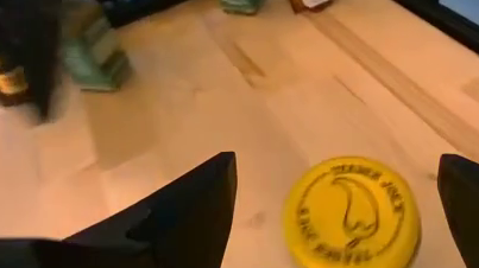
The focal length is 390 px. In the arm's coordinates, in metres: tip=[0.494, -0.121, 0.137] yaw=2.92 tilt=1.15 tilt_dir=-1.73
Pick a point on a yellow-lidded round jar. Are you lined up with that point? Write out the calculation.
Yellow-lidded round jar: pixel (352, 224)
Going straight down, the gripper lands at: (336, 224)
Offset right in the picture ≈ 0.006 m
Offset up in the picture ≈ 0.000 m
Picture right, in the arm's axes = (cos(yaw), sin(yaw)) = (cos(2.92), sin(2.92)) = (-0.976, 0.220)
Picture up, in the arm's axes = (-sin(yaw), cos(yaw)) = (-0.220, -0.976)
Move = offset right × picture right + offset up × picture up = 0.006 × (-0.976, 0.220) + 0.000 × (-0.220, -0.976) = (-0.006, 0.001) m
Goal = tip + move = (0.494, -0.121) + (-0.006, 0.001) = (0.488, -0.120) m
Distance to move = √((-0.006)² + 0.001²) = 0.006 m
Lined up (within 0.02 m)? 0.006 < 0.02, so yes
